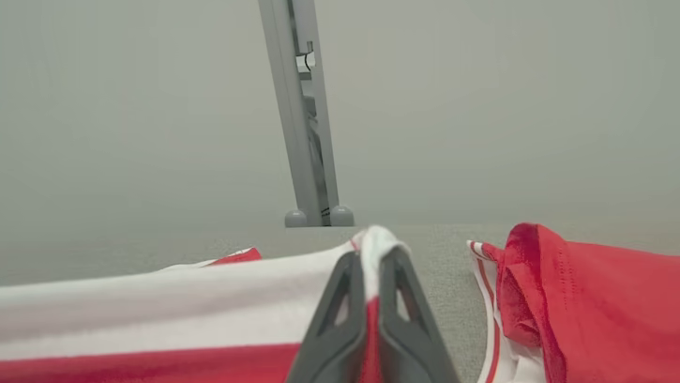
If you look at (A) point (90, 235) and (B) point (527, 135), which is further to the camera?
(A) point (90, 235)

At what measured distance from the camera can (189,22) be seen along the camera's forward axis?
0.683 meters

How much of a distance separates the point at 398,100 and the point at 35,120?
0.592 m

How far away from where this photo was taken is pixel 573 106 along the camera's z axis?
2.094 feet

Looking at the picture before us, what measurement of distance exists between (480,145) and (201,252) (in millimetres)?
443

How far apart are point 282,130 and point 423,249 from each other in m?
0.396

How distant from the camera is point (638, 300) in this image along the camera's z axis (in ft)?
0.785

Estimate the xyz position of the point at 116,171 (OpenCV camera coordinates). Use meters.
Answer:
(-0.375, -0.032, 0.805)

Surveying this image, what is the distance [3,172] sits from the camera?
2.764ft

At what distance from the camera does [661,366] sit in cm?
20.4

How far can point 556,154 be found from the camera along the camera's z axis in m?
0.671

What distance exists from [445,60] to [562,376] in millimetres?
514

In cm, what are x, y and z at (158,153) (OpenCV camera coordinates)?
(-29.4, -6.0, 77.7)

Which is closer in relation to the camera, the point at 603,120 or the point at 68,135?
the point at 603,120

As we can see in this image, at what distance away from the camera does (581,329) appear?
224 mm

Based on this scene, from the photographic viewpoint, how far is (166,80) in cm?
72.4

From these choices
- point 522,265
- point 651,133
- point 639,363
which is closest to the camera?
point 639,363

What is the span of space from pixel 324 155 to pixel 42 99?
1.500ft

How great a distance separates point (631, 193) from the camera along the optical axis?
67.4 cm

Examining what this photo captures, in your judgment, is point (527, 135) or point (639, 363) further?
point (527, 135)

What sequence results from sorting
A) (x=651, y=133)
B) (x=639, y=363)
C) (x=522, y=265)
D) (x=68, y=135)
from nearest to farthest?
(x=639, y=363)
(x=522, y=265)
(x=651, y=133)
(x=68, y=135)

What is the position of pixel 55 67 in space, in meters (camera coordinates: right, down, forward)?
(-0.434, -0.189, 0.742)

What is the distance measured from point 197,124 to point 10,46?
0.303 metres
